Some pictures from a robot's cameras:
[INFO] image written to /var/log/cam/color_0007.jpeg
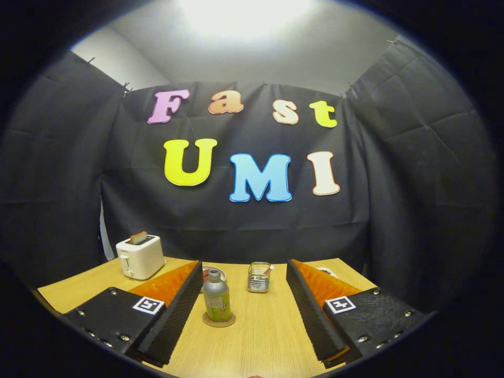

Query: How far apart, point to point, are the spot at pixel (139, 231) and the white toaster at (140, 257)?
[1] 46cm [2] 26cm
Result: [1]
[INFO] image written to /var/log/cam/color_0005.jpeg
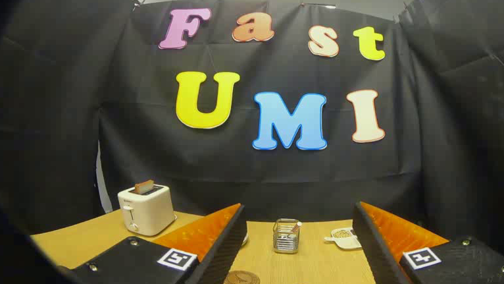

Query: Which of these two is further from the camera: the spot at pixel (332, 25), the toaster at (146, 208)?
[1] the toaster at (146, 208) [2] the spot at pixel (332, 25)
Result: [2]
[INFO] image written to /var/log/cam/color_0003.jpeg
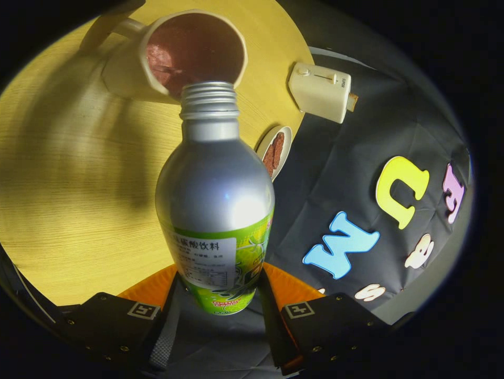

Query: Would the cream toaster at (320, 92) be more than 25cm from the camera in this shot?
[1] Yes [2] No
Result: [1]
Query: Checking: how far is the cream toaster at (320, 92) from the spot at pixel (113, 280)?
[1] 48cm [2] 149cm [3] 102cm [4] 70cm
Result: [4]
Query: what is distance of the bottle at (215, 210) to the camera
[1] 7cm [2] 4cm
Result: [1]
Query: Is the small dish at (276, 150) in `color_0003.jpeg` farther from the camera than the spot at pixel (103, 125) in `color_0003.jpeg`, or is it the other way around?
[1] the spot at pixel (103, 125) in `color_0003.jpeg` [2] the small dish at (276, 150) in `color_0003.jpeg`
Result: [2]
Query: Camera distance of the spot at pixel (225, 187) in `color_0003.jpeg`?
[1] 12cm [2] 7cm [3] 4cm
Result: [2]
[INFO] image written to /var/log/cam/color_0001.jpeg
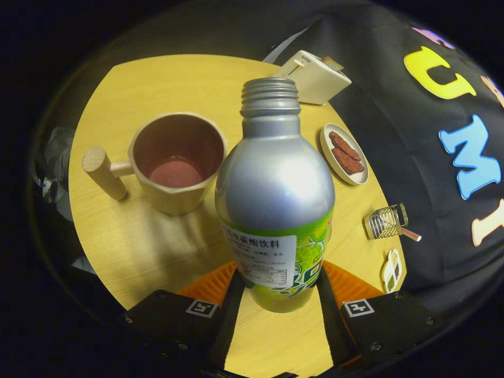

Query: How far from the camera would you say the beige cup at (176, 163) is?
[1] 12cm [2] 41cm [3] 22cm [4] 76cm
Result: [3]
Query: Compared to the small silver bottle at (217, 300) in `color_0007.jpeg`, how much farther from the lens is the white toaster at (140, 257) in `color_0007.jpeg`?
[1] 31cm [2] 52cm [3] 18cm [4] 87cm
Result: [3]
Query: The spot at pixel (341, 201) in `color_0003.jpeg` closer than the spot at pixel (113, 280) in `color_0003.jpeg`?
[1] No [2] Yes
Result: [1]
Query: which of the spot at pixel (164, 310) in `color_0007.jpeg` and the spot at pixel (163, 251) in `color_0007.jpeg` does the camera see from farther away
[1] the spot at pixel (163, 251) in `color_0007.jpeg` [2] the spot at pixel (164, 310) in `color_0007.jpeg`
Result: [1]
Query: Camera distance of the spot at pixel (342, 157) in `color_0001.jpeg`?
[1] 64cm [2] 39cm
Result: [2]
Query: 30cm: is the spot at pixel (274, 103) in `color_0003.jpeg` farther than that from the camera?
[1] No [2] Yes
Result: [2]
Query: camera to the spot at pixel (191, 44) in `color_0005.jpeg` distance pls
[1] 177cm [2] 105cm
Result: [2]
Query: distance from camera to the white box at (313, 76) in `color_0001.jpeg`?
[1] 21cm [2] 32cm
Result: [2]
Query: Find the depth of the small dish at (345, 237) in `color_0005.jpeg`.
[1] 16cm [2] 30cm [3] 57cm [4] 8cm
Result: [3]
